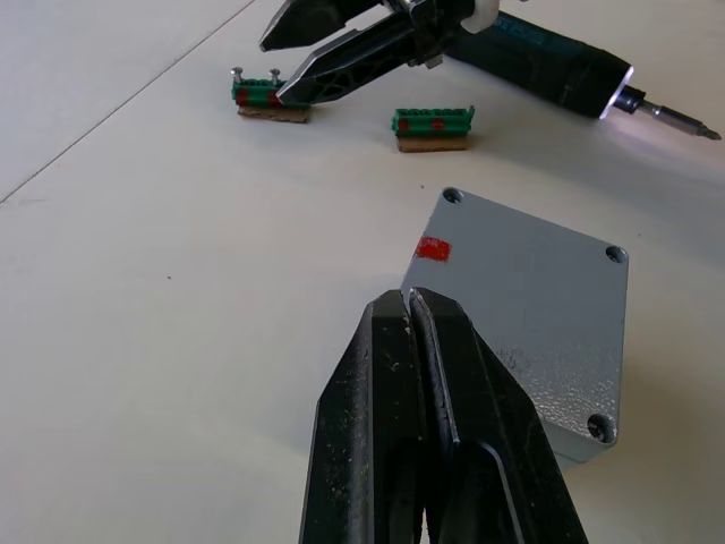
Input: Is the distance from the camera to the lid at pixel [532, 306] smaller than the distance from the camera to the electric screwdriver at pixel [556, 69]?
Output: yes
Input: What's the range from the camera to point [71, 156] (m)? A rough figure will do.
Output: The estimated depth of point [71, 156] from the camera is 0.24 metres.
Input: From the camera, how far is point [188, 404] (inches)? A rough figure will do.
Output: The depth of point [188, 404] is 7 inches.
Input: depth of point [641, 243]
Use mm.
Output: Point [641, 243] lies at roughly 242 millimetres from the camera.
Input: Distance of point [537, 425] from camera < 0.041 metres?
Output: no
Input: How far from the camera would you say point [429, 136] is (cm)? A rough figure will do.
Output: Looking through the camera, point [429, 136] is about 26 centimetres away.
